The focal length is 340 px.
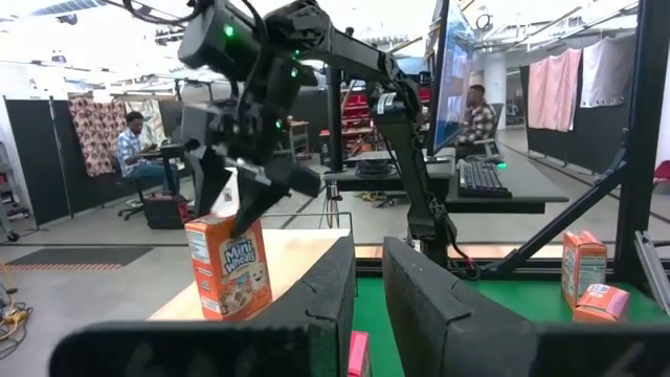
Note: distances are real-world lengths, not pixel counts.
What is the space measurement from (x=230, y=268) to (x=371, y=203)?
150.07 inches

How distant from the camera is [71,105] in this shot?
183.79 inches

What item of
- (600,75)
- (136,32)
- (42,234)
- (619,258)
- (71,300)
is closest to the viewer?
(619,258)

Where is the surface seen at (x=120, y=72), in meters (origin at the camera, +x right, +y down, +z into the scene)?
(-3.345, -1.834, 5.176)

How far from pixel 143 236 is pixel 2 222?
1.84 metres

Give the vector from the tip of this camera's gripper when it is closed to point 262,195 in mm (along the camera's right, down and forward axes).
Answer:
(-92, -15, 259)

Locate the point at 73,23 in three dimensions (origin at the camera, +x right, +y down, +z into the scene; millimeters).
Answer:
(-3758, -2393, 4774)

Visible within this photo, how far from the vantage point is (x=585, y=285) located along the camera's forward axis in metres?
0.56

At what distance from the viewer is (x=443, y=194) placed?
1.12 metres

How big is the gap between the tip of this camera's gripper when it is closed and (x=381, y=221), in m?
3.51

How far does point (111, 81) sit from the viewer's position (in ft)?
16.97

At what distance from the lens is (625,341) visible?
0.04 metres

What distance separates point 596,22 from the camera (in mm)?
4258

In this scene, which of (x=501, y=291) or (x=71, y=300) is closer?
(x=501, y=291)

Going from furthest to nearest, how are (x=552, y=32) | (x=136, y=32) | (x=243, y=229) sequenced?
1. (x=136, y=32)
2. (x=552, y=32)
3. (x=243, y=229)

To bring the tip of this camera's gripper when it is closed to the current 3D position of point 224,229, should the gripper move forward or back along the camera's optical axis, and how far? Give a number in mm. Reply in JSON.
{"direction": "forward", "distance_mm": 255}

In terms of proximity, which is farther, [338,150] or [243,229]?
[338,150]

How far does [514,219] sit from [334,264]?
369.4 cm

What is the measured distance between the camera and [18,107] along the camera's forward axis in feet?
13.50

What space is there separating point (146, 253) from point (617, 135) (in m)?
5.29

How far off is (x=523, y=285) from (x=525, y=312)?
0.10m

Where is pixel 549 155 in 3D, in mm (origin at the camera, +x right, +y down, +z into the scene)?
(3253, -560, 5187)

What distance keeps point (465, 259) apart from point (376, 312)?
9.73 inches

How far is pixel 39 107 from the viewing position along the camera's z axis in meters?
4.32

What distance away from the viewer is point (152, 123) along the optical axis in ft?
14.66

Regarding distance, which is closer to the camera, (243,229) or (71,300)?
(243,229)

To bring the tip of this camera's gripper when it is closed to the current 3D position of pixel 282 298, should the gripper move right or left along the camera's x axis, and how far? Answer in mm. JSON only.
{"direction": "left", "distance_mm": 21}
